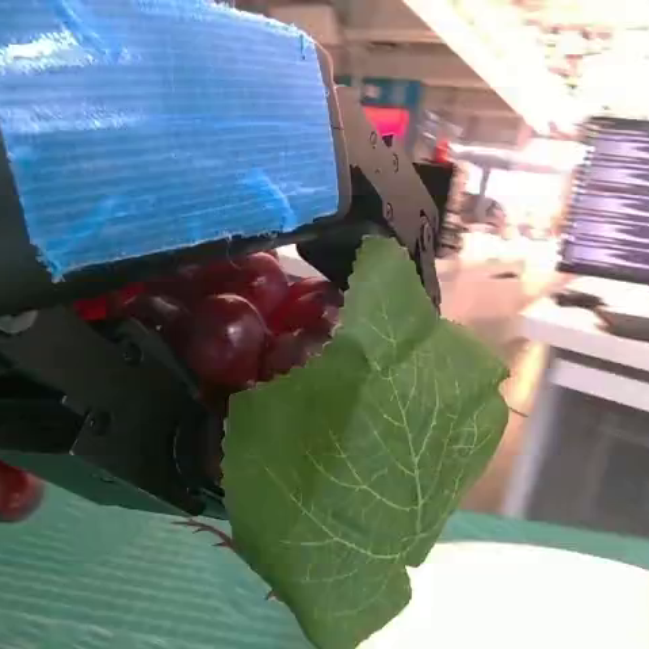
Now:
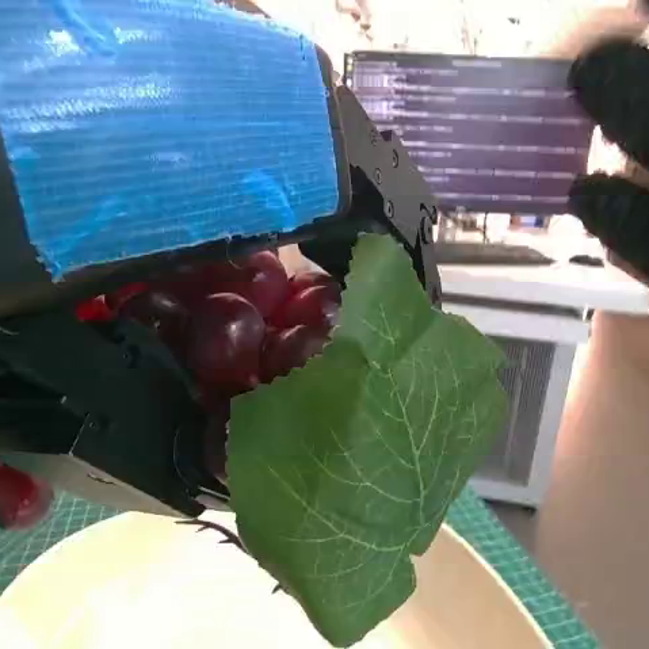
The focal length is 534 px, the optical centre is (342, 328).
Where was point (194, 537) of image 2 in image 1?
[484, 578]
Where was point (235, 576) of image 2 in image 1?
[513, 628]
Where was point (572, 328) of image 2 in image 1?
out of view
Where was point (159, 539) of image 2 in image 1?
[456, 572]
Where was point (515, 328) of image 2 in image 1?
out of view
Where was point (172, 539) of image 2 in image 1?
[467, 575]
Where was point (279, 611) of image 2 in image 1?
out of view
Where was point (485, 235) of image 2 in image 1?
out of view
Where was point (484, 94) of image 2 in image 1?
out of view
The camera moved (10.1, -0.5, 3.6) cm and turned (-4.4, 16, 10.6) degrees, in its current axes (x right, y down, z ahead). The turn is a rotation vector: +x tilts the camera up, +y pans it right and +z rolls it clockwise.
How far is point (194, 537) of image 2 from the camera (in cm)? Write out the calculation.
Same point in image 1: (484, 578)
Lens distortion: small
Without the rotation = (484, 578) rotated by (4.4, -16, -10.6) degrees = (367, 506)
Parallax in x = 367 - 194 = 173 px
Pixels from centre = 367 - 342 = 25 px
Depth = (focal length * move right - pixels from centre * move ahead) / parallax = (534 * 10.1 - 25 * 3.6) / 173 = (5393.4 - 90) / 173 = 5303.4 / 173 = 30.7 cm
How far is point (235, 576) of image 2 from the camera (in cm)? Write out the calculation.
Same point in image 1: (513, 628)
Lens distortion: small
Without the rotation = (513, 628) rotated by (4.4, -16, -10.6) degrees = (399, 541)
Parallax in x = 399 - 235 = 164 px
Pixels from centre = 399 - 342 = 57 px
Depth = (focal length * move right - pixels from centre * move ahead) / parallax = (534 * 10.1 - 57 * 3.6) / 164 = (5393.4 - 205.2) / 164 = 5188.2 / 164 = 31.6 cm
